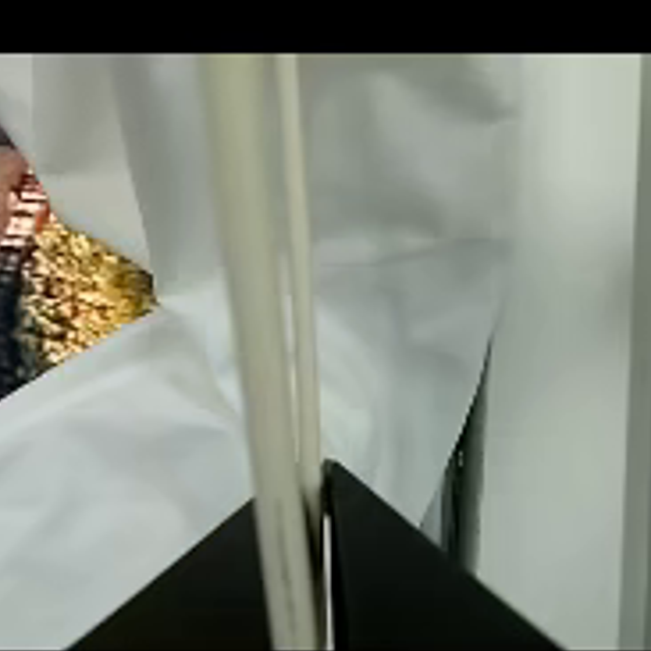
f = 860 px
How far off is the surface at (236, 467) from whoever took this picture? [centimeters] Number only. 28.5
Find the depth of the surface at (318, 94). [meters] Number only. 0.298
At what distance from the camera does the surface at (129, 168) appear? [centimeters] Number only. 27.3
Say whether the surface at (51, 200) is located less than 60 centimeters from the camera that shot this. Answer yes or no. Yes
